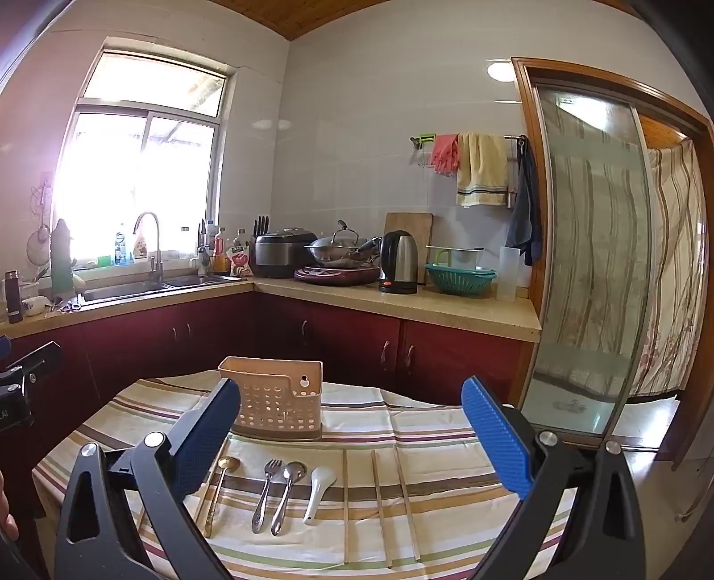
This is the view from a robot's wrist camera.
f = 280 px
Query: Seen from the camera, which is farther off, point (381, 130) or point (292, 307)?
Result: point (381, 130)
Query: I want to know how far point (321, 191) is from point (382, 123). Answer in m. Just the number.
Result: 0.58
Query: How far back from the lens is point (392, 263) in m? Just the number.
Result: 0.97
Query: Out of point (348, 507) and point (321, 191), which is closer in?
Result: point (348, 507)
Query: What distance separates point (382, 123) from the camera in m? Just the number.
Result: 1.30
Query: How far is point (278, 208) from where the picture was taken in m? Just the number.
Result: 1.85
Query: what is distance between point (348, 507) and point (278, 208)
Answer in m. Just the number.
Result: 1.89
